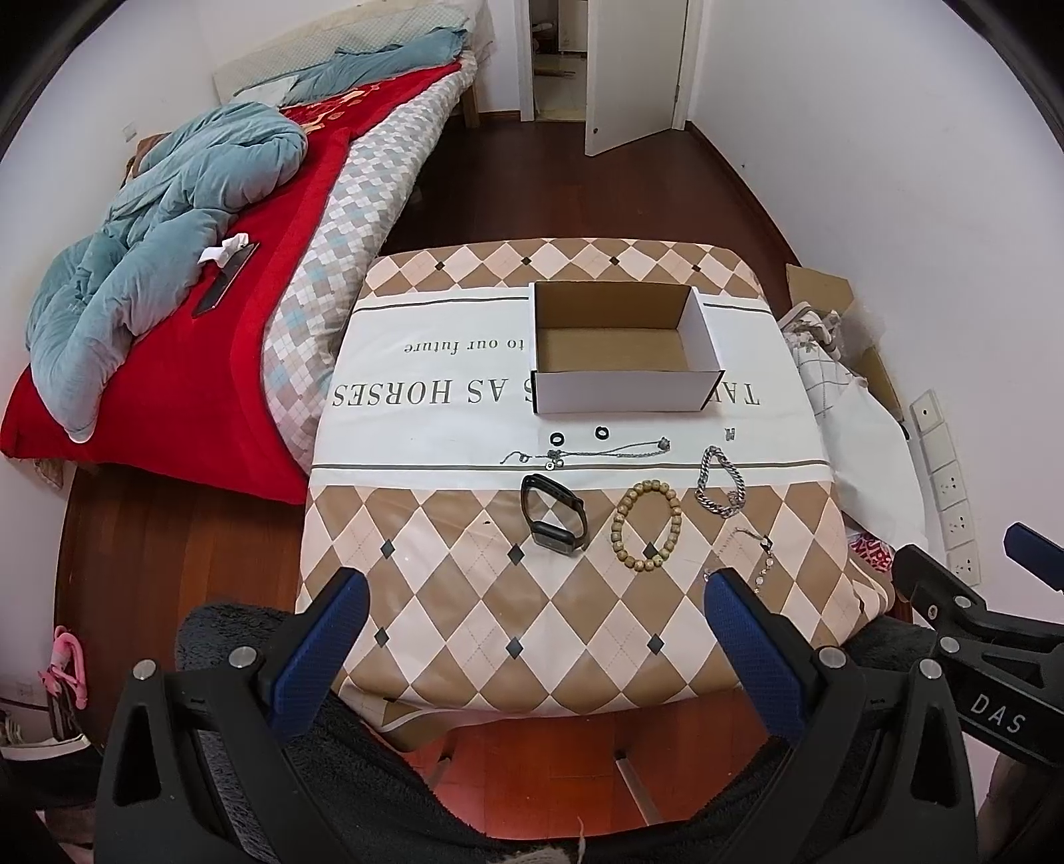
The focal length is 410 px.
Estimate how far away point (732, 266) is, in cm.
51.8
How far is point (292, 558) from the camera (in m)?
0.801
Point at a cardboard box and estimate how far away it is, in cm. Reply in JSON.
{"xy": [611, 346], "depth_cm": 45.0}
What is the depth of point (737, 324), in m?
0.467
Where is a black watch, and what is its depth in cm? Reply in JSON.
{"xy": [552, 538], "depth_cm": 36.0}
